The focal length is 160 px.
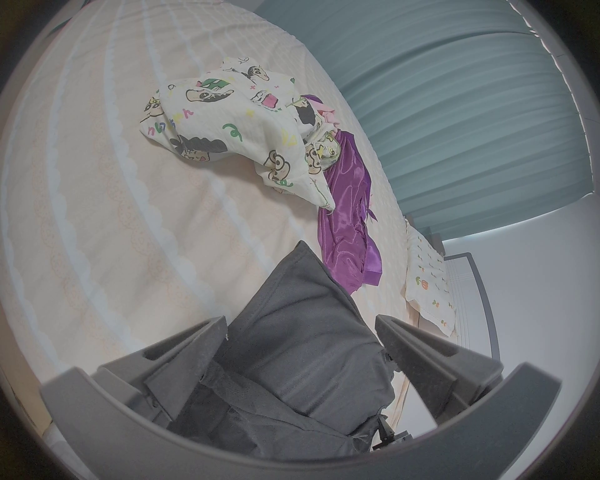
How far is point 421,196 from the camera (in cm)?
120.4

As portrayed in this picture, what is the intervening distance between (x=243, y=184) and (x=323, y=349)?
256 millimetres

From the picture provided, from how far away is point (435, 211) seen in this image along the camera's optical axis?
3.921ft

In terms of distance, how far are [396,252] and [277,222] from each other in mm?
650

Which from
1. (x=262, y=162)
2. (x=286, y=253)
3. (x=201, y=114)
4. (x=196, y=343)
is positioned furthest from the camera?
(x=286, y=253)

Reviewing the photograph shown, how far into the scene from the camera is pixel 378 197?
2.076ft

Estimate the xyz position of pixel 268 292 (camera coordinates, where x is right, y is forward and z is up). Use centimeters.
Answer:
(-3.5, 17.6, -5.8)

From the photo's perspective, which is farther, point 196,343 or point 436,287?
point 436,287

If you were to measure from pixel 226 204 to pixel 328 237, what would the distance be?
0.17 meters

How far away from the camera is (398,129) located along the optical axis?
3.333 feet

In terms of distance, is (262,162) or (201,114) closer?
(201,114)

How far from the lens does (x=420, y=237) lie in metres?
0.94

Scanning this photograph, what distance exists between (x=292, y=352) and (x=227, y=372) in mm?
84

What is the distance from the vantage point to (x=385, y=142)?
1.13m

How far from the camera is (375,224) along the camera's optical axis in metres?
0.51

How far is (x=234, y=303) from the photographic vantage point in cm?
15.1

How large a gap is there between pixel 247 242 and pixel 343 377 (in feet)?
0.92

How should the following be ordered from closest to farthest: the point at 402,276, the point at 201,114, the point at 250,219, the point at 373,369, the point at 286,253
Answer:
1. the point at 201,114
2. the point at 250,219
3. the point at 286,253
4. the point at 373,369
5. the point at 402,276

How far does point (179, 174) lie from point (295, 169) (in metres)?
0.12

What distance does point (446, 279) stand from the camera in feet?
2.53

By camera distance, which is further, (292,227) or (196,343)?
(292,227)

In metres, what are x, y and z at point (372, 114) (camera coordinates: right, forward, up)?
(0.596, 1.049, 1.030)

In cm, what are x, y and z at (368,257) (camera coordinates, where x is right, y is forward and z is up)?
(13.6, 30.3, -3.4)
